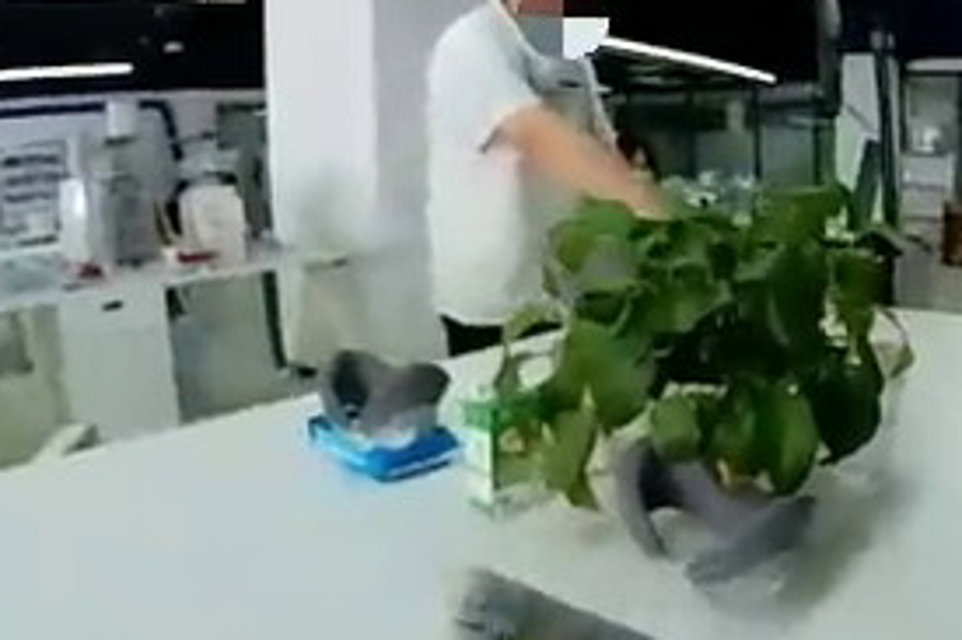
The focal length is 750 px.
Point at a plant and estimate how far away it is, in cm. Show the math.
Location: (718, 326)
Edge pixels: (689, 210), (707, 461)
Span in the image = sqrt((707 - 689)^2 + (461 - 210)^2) = 252 px
Physical span ≈ 20.2 cm
Depth = focal length * physical span / span in the image = 750 * 20.2 / 252 = 60.1 cm
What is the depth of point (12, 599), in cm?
48.8
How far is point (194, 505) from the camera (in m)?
0.698
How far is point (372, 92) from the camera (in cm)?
306.9
